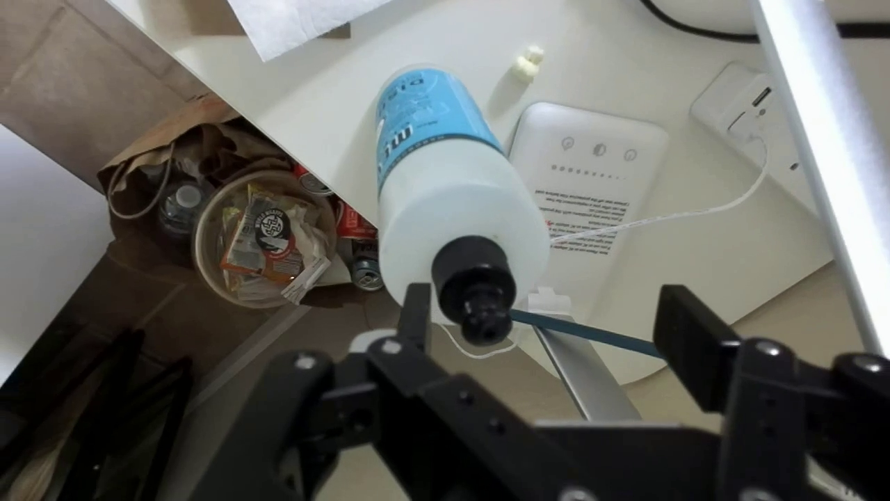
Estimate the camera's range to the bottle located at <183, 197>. 66.5 centimeters.
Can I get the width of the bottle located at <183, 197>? 5.0 centimeters.
